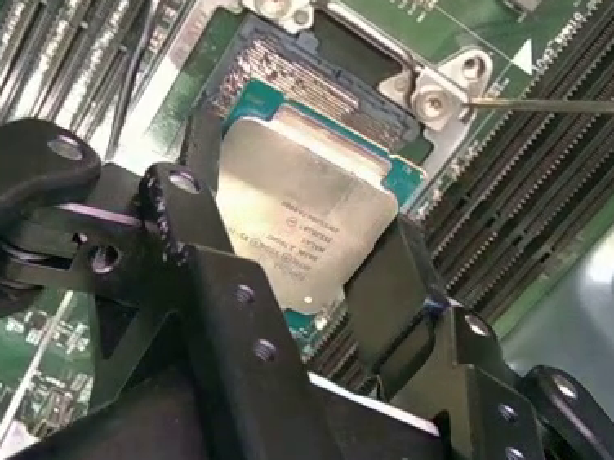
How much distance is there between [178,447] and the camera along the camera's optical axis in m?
0.07

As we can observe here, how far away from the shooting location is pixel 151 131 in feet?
0.54

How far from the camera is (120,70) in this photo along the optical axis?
0.511 ft

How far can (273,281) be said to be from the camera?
15.1 cm

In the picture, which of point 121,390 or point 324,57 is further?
point 324,57

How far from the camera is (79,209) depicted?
0.10 meters

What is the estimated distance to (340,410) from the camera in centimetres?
8.6

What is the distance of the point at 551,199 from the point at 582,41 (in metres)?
0.04

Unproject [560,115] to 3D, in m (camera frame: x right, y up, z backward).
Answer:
(0.065, 0.030, -0.170)

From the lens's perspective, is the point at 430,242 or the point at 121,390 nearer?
the point at 121,390

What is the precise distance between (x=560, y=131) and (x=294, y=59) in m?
0.07

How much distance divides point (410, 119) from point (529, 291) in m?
0.07

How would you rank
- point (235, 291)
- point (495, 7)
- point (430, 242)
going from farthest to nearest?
point (430, 242) > point (495, 7) > point (235, 291)

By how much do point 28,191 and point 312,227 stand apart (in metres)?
0.07

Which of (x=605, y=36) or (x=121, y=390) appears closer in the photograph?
(x=121, y=390)

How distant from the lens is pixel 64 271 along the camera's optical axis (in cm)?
9.9

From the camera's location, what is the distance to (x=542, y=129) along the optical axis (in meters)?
0.17

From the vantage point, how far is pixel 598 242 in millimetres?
192

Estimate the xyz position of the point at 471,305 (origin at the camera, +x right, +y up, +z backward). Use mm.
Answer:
(48, -22, -196)

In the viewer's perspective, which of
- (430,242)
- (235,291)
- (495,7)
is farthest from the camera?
(430,242)

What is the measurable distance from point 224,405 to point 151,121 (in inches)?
4.28

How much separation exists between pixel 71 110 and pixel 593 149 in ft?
0.45

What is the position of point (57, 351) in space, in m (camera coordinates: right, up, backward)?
(-0.077, -0.037, -0.193)
